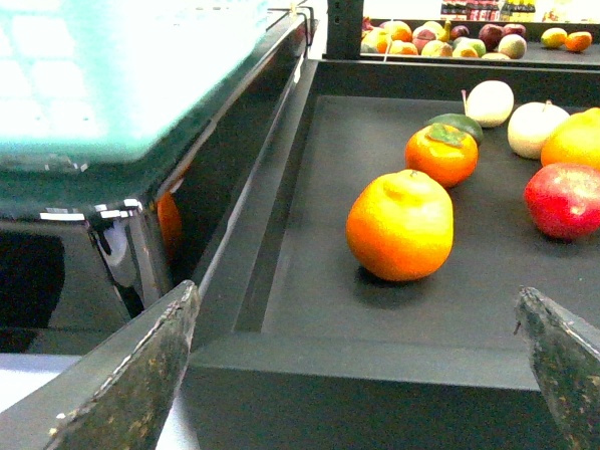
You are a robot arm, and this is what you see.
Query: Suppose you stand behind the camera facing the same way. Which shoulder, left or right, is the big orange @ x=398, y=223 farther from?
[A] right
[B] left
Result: B
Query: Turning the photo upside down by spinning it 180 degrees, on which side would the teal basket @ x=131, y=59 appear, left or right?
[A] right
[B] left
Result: A
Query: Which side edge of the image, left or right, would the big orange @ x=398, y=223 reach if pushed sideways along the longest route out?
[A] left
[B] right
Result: A
